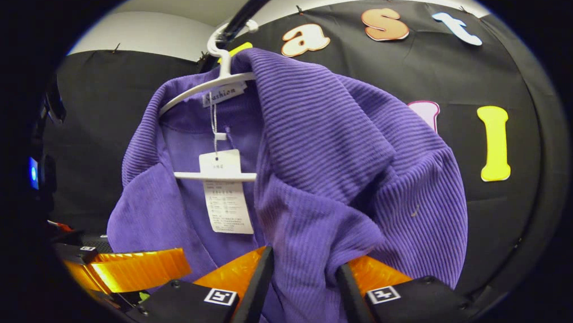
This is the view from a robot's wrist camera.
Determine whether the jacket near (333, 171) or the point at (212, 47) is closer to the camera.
The jacket near (333, 171)
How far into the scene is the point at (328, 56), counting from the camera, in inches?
23.7 in
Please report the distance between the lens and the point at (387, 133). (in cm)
10.3 cm
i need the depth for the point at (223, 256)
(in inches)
6.6 in
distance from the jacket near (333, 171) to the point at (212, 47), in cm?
18.7 cm
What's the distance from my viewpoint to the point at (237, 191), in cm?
15.6 cm
